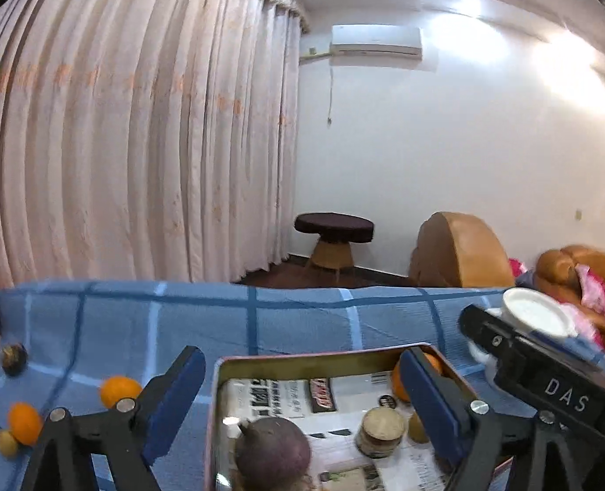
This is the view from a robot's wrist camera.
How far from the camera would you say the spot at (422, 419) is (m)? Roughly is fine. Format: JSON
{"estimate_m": 0.08}
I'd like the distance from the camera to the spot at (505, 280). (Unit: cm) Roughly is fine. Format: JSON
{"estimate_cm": 90}
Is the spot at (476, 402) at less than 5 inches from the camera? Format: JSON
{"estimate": true}
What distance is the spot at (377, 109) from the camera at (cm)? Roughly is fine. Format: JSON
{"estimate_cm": 216}
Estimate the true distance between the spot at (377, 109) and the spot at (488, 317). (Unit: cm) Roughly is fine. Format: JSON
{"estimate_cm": 247}
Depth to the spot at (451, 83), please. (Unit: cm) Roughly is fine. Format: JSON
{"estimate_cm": 181}
